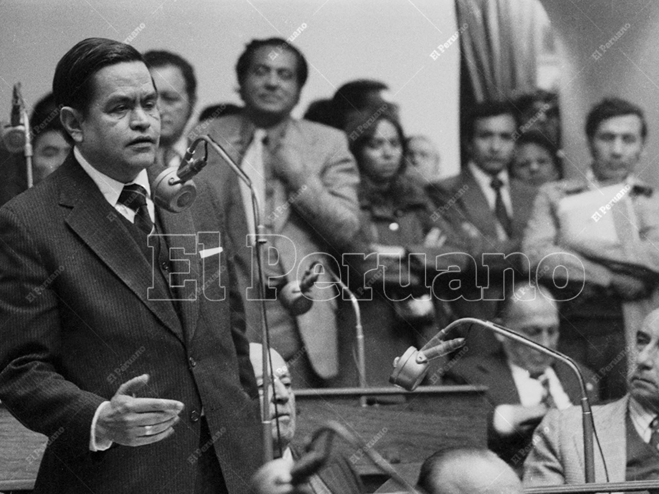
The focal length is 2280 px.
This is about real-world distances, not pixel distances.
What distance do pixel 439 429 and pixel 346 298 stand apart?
47.1 inches

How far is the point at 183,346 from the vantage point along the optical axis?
15.6 feet

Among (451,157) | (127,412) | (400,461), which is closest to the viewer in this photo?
(127,412)

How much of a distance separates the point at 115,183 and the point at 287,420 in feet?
7.96

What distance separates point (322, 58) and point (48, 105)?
1.25 metres

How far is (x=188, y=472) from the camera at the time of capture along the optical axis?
15.5 feet

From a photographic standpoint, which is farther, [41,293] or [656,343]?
[656,343]

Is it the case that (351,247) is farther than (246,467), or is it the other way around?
(351,247)

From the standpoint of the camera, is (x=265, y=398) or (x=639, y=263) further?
(x=639, y=263)

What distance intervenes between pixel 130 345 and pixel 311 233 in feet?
16.6

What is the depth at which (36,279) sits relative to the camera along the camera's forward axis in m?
4.54

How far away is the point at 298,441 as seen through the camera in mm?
8314

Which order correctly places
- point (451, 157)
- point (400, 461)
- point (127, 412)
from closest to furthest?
point (127, 412) → point (400, 461) → point (451, 157)

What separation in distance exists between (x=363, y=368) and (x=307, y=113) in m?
1.12

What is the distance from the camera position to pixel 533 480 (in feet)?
29.3

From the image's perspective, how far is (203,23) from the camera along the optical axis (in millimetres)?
9512

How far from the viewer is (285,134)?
977 centimetres

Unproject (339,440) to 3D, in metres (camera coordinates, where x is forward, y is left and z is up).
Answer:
(7.95, -0.03, -0.67)

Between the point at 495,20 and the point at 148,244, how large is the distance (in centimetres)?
552

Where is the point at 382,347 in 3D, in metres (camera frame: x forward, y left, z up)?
(9.69, -0.22, -0.43)

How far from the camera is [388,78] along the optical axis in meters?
9.79

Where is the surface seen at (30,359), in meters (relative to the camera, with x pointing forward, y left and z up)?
(4.50, 0.59, -0.22)

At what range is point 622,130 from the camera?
10.3 metres
